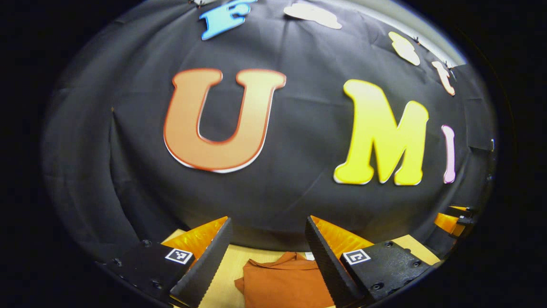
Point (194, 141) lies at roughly 33.6 centimetres from the camera.
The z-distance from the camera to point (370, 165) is 32.4 centimetres.
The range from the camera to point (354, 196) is 32.9 centimetres.
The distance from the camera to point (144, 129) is 32.7 centimetres.
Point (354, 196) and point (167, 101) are 58.3 centimetres apart.
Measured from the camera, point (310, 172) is 33.2 centimetres away.
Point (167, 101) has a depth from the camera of 33.3 centimetres.
